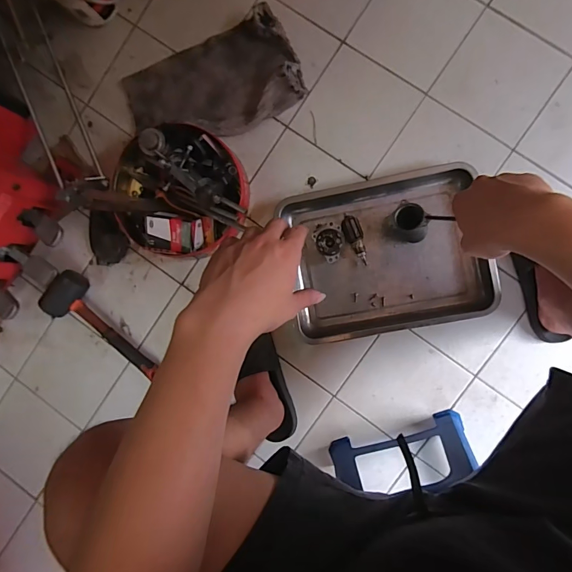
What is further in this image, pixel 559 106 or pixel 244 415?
pixel 559 106

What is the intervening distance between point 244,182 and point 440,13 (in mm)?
497

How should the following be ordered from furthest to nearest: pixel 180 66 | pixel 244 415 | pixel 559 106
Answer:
pixel 180 66
pixel 559 106
pixel 244 415

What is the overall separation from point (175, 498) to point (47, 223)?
0.719 meters

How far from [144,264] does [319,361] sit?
0.424 metres

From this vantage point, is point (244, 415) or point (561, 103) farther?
point (561, 103)

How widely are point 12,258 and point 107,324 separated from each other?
0.239 metres

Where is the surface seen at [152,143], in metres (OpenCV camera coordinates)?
(-0.254, -0.275, 0.769)

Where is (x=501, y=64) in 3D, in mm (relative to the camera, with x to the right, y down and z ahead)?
(397, -407, 700)

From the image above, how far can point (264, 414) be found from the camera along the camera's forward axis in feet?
2.182

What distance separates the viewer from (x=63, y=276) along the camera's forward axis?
819mm

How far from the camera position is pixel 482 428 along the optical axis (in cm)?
73.7

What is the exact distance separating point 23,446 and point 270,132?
878mm

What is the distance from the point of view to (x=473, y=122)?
2.363 feet

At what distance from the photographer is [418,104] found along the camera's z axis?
0.747m

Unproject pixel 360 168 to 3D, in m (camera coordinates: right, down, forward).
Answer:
(0.151, -0.235, 0.773)

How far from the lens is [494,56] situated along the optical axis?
0.704 metres

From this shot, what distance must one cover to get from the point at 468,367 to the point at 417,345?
4.14 inches

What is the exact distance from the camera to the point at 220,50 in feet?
2.597

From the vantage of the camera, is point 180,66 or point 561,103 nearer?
point 561,103

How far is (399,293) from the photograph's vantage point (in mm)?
760

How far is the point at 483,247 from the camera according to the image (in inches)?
14.32

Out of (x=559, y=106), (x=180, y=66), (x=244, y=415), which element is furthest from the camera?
(x=180, y=66)
